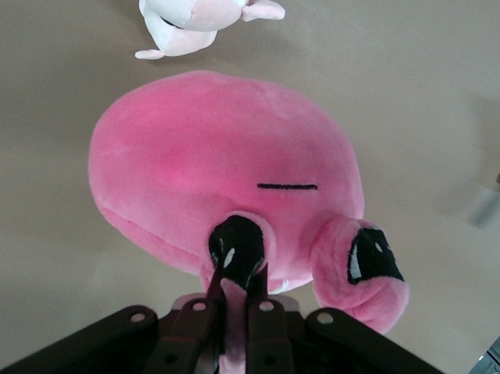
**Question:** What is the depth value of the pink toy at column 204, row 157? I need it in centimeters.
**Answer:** 18.4 cm

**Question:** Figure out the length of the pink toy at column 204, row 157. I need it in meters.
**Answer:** 0.183 m

